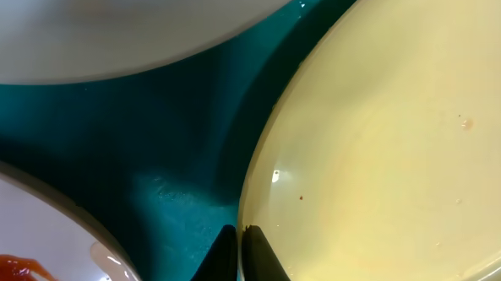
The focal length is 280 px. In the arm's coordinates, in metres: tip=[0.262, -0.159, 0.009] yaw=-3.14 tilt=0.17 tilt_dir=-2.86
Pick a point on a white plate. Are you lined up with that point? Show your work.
White plate: pixel (57, 35)
Going straight down, the gripper lands at: (233, 212)
Gap right in the picture ≈ -0.047 m
Gap up in the picture ≈ 0.065 m
Picture right, in the arm's axes = (cos(yaw), sin(yaw)) = (cos(-3.14), sin(-3.14)) = (-1.000, -0.002)
Picture up, in the arm's axes = (-sin(yaw), cos(yaw)) = (0.002, -1.000)
Move = gap right × picture right + gap up × picture up = -0.047 × (-1.000, -0.002) + 0.065 × (0.002, -1.000) = (0.047, -0.065) m
Goal = tip + move = (0.262, -0.159) + (0.047, -0.065) = (0.309, -0.224) m
Length of the move = √(0.047² + (-0.065)²) = 0.080 m
Lined up (within 0.02 m)? 0.080 ≥ 0.02, so no
